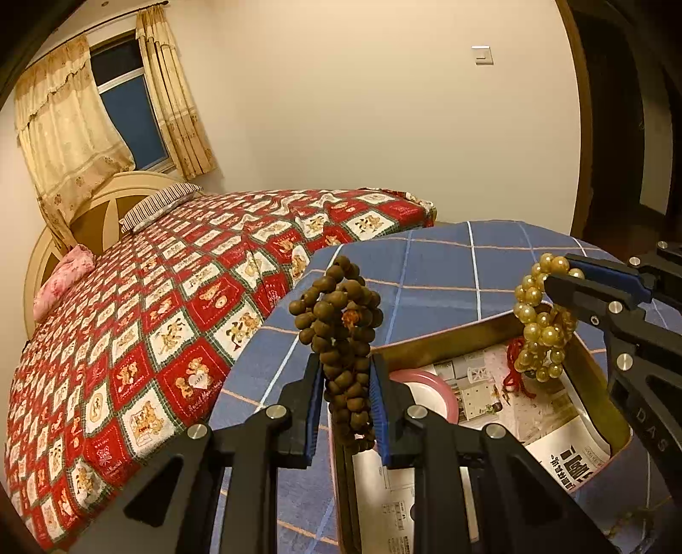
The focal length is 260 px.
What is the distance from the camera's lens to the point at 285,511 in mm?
137

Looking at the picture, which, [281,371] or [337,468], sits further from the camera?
[281,371]

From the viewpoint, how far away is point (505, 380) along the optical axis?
185mm

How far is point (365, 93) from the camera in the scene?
3.860 ft

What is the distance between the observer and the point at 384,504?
5.33 inches

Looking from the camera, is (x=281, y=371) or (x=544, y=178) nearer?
(x=281, y=371)

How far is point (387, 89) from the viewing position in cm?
108.9

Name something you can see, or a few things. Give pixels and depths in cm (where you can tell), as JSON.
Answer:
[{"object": "red patterned quilt", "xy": [141, 323], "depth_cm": 36.9}, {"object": "blue checked cloth", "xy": [460, 264], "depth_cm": 31.3}, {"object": "dark doorway", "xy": [627, 127]}, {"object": "red cord", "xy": [513, 375]}, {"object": "open tin box", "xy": [443, 338], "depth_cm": 19.5}, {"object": "golden bracelet", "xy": [539, 323]}]

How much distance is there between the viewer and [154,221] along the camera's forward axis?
133.6cm

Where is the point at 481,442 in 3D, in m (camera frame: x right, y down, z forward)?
(0.040, 0.044, 0.060)

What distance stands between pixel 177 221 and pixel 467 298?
4.264ft

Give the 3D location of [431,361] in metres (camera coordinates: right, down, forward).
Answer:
(0.076, 0.059, 0.215)

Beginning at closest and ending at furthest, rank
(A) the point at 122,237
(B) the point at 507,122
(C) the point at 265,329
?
1. (C) the point at 265,329
2. (B) the point at 507,122
3. (A) the point at 122,237

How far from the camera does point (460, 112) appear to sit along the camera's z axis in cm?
95.4

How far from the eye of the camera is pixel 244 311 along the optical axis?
1.136ft

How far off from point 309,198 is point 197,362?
20.99 inches

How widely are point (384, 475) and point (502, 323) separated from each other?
154mm

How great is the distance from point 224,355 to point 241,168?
2.343 meters
